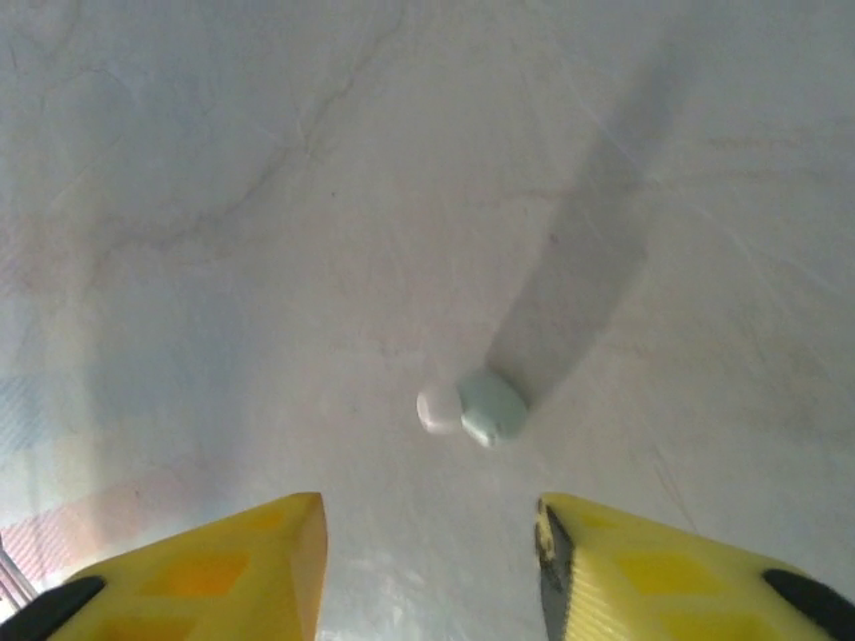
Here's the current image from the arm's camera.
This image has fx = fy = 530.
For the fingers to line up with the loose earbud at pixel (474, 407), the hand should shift 1.3 centimeters right.
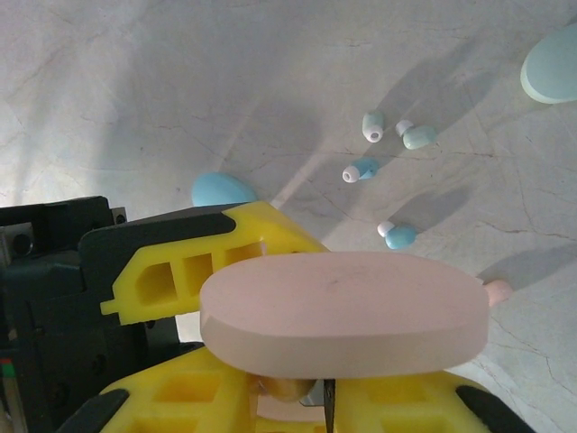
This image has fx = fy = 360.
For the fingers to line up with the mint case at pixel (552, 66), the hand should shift 15.0 centimeters right.
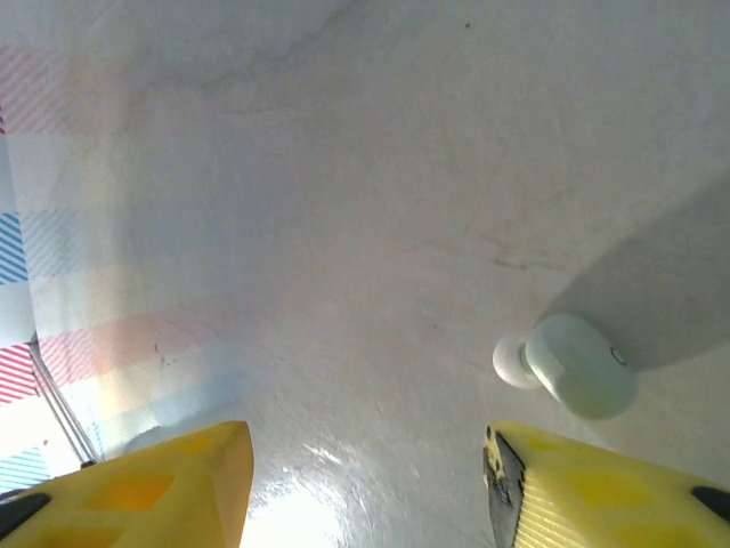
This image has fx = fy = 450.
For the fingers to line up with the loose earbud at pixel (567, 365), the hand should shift 4.2 centimeters right.
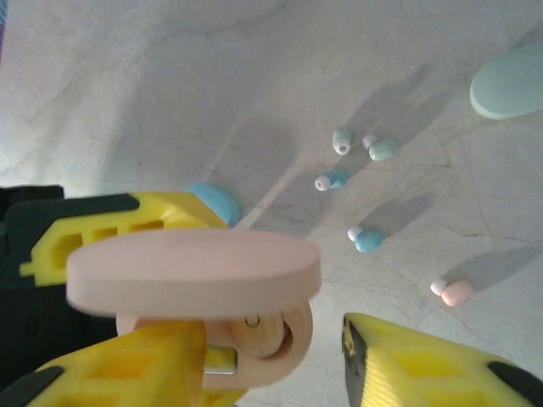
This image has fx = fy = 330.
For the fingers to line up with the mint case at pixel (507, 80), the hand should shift 15.1 centimeters right.
